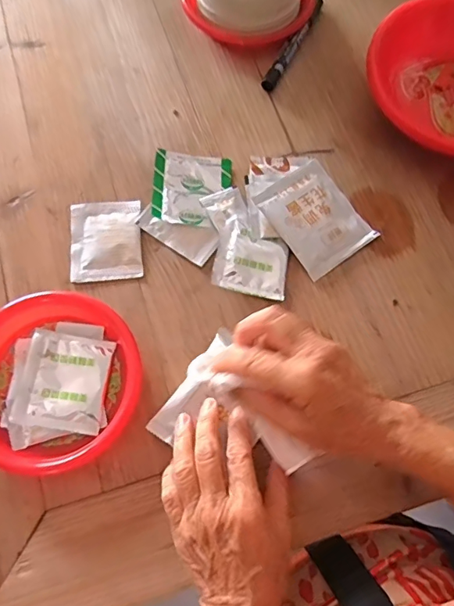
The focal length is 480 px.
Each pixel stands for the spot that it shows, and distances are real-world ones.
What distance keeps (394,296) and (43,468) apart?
32.7cm

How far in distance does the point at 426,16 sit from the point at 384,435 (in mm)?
412

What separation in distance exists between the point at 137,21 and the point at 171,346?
1.235 feet

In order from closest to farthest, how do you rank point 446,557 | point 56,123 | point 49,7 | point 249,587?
point 249,587, point 446,557, point 56,123, point 49,7

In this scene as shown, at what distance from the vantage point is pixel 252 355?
0.33 metres

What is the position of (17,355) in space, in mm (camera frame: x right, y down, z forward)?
(-176, 44, 400)

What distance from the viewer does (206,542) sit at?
323 mm

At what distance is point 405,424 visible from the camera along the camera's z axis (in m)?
0.32

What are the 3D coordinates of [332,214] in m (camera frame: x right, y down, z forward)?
(0.097, -0.081, 0.443)

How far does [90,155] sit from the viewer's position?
47.8cm

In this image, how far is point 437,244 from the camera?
44.6cm

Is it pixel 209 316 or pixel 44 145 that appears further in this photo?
pixel 44 145

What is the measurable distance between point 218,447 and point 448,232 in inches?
11.62

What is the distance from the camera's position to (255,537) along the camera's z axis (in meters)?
0.31

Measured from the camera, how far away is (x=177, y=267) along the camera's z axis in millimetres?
436

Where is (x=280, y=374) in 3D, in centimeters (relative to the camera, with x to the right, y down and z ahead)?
(3.6, 4.7, 31.7)

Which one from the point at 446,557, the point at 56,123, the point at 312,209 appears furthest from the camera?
the point at 56,123

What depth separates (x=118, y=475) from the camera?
14.75 inches

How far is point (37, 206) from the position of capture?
0.46m

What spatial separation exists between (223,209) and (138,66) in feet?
0.67

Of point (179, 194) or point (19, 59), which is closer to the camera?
point (179, 194)

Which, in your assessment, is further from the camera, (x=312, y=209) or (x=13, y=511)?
(x=312, y=209)

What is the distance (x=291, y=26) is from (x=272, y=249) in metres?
0.28
